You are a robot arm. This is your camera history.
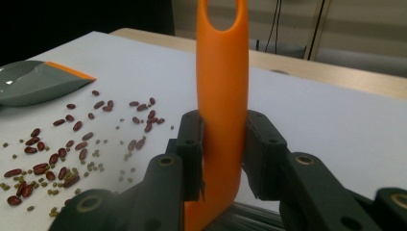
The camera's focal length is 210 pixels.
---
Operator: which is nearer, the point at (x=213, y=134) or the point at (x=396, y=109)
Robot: the point at (x=213, y=134)
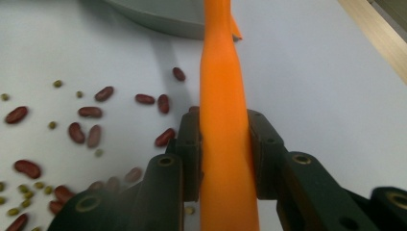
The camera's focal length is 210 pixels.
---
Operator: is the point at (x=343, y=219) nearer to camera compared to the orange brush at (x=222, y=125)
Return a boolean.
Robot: true
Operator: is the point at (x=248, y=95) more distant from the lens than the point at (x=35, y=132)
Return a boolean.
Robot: true
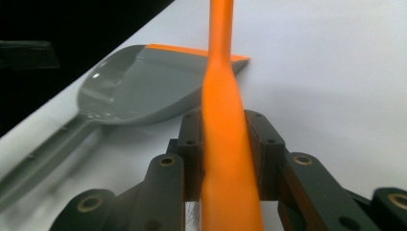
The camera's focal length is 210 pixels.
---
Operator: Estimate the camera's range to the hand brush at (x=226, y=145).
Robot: approx. 0.083 metres
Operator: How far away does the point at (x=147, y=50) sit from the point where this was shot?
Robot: approx. 0.306 metres
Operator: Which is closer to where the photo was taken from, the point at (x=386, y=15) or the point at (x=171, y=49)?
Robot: the point at (x=386, y=15)
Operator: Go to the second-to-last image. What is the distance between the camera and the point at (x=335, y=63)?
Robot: approx. 0.222 metres
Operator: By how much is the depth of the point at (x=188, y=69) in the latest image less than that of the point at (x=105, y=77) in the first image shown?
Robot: 0.154 metres
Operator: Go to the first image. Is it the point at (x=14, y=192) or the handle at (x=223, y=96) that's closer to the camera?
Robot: the handle at (x=223, y=96)
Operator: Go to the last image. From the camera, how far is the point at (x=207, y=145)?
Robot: approx. 0.085 metres
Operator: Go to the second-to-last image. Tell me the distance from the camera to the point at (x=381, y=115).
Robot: approx. 0.196 metres
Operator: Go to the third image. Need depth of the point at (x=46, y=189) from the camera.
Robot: approx. 0.201 metres
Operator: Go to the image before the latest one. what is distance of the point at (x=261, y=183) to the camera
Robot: approx. 0.078 metres
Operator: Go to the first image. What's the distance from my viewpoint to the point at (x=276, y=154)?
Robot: approx. 0.074 metres
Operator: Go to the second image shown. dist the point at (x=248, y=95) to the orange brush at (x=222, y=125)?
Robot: approx. 0.104 metres
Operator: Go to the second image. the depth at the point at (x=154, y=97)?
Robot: approx. 0.167 metres
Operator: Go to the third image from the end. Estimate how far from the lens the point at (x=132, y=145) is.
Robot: approx. 0.255 metres
